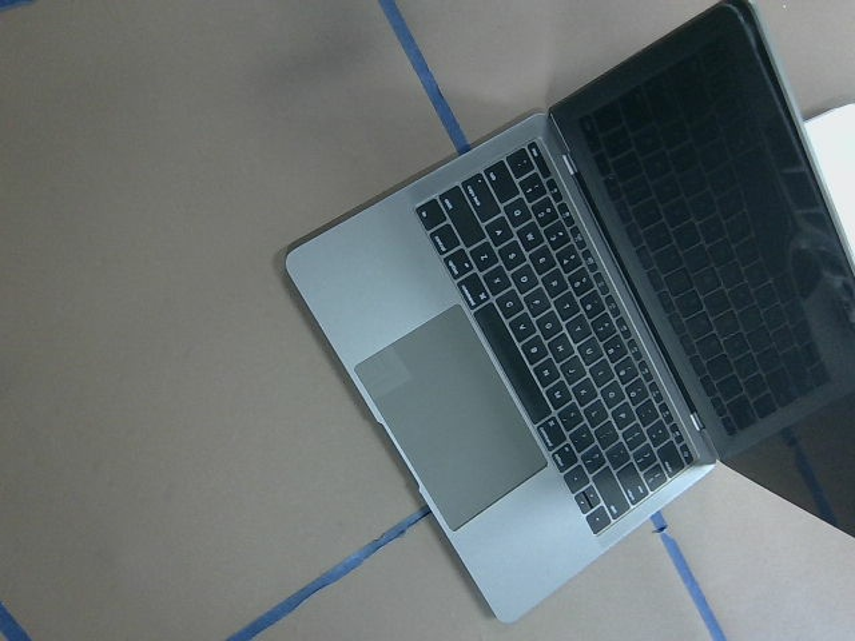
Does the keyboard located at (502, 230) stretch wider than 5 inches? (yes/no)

No.

